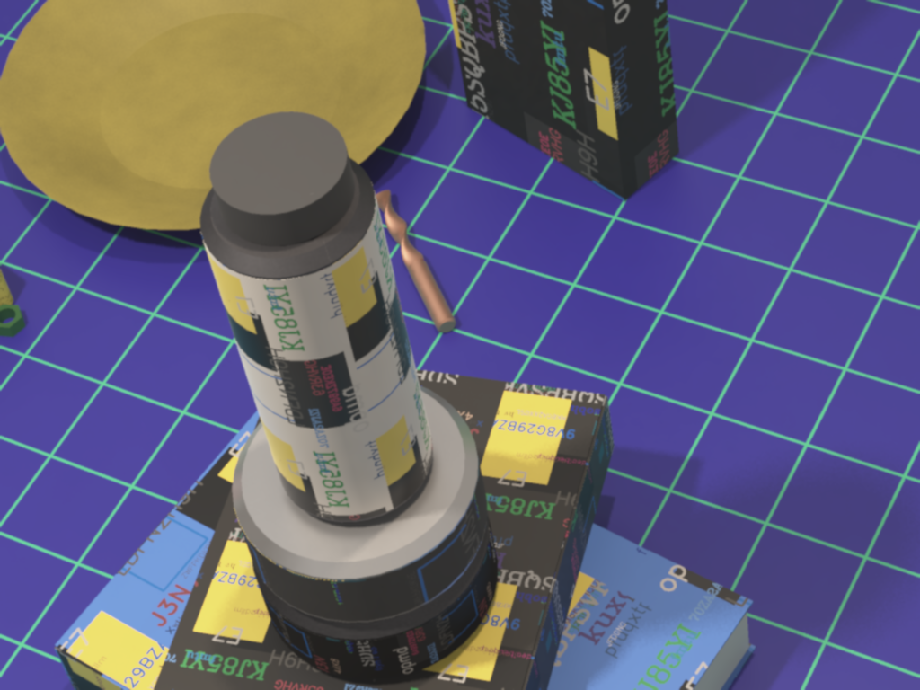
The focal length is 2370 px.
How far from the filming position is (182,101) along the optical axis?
3.668 ft

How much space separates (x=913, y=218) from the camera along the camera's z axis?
1020mm

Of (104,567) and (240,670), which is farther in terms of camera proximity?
(104,567)

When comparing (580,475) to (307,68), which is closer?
(580,475)

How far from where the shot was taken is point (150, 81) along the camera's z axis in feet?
3.71

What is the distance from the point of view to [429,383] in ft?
3.00

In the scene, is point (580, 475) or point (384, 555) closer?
point (384, 555)

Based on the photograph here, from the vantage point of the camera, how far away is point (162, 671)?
847 mm

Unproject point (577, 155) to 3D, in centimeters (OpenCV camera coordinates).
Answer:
(5.2, -8.4, 105.1)

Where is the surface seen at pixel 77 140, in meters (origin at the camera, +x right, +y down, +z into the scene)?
(-0.178, -0.095, 1.104)

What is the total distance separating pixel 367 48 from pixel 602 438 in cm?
29.4

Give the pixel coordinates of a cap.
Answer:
(282, 178)

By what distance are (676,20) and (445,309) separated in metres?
0.20

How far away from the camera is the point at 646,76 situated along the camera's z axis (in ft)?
3.31

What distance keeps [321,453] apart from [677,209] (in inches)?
13.03

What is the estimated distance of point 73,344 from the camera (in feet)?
3.40

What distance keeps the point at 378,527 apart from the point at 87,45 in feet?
1.43

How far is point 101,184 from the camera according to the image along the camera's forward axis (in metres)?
1.08

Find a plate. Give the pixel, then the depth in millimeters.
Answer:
(187,81), 1126 millimeters
